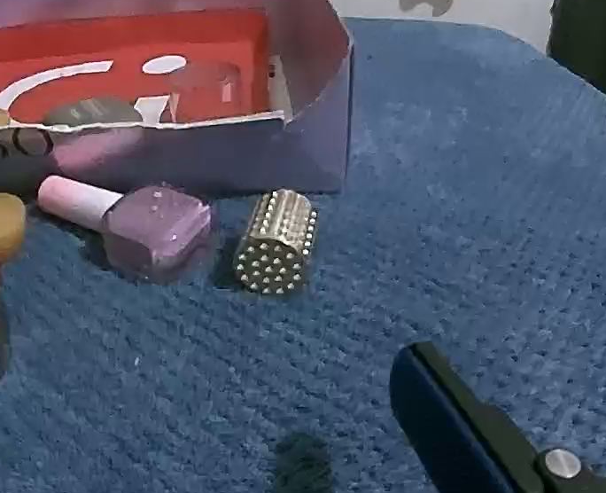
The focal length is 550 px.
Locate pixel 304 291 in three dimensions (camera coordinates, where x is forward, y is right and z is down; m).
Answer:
(0.189, 0.001, 0.015)

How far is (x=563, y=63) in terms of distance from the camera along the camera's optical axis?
1391 mm

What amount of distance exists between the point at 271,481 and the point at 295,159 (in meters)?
0.13

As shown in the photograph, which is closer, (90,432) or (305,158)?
(90,432)

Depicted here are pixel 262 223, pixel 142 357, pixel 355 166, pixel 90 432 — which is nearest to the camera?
pixel 90 432

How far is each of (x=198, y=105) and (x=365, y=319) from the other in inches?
7.43

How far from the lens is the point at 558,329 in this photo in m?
0.18

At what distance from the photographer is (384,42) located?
1.476 ft

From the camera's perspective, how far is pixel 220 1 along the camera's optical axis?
38.1cm

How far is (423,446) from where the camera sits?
0.336 feet

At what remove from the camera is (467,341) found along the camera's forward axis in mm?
172

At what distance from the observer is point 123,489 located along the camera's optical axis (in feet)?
0.40

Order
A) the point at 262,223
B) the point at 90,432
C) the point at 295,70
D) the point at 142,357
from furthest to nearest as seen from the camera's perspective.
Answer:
1. the point at 295,70
2. the point at 262,223
3. the point at 142,357
4. the point at 90,432

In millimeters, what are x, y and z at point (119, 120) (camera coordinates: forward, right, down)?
(255, -91, -63)

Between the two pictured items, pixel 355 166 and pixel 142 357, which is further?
pixel 355 166

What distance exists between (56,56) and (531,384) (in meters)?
0.40

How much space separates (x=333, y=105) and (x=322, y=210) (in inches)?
1.75

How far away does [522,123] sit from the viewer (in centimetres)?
32.2

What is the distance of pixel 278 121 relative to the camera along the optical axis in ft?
0.69

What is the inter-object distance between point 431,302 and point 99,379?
0.11 meters

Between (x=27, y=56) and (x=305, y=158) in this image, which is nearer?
(x=305, y=158)

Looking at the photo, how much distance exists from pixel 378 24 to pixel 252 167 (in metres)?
0.35

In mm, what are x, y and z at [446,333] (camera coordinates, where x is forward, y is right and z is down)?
(176, 48, 29)
